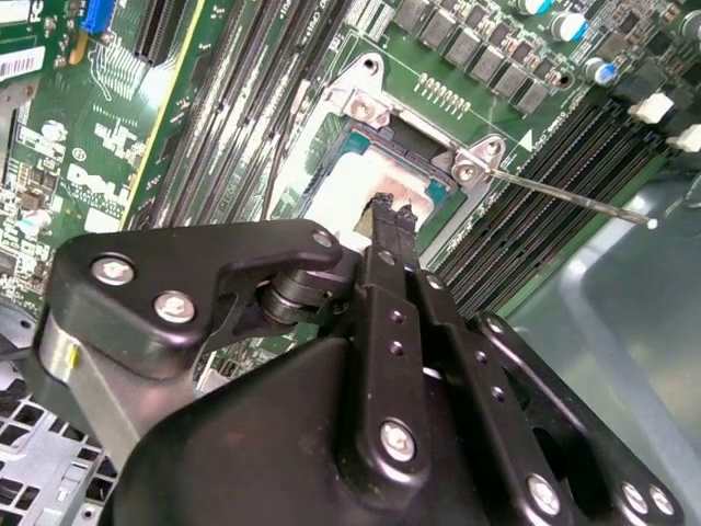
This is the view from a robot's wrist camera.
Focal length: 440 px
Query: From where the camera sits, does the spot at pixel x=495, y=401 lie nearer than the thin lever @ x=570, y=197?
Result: Yes
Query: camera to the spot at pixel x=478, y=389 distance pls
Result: About 82 mm
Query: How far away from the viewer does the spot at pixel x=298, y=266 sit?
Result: About 104 mm
